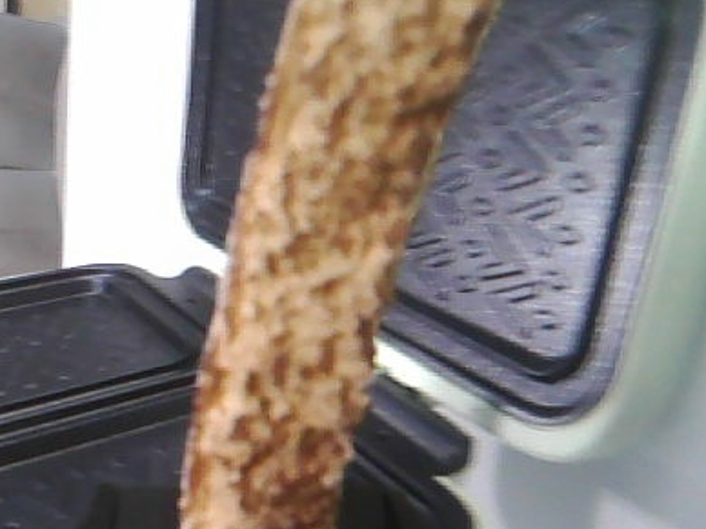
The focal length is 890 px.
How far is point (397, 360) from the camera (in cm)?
29.7
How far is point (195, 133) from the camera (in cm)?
40.2
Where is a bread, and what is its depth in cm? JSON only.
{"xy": [388, 20], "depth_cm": 7.1}
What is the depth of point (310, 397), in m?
0.081
